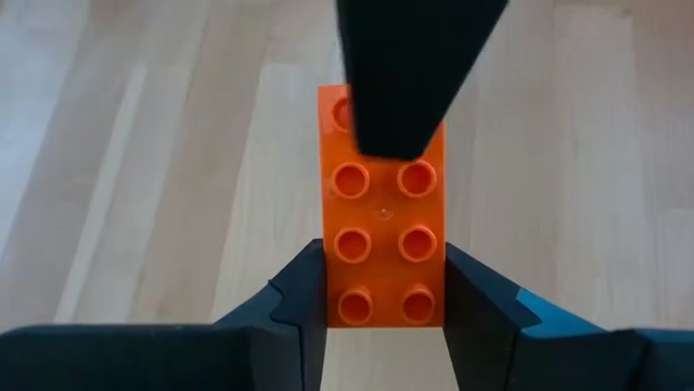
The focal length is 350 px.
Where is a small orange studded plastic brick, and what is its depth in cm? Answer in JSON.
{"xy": [384, 194], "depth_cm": 8.8}
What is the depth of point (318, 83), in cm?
23.2
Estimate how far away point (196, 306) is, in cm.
20.1
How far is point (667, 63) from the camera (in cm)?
21.4
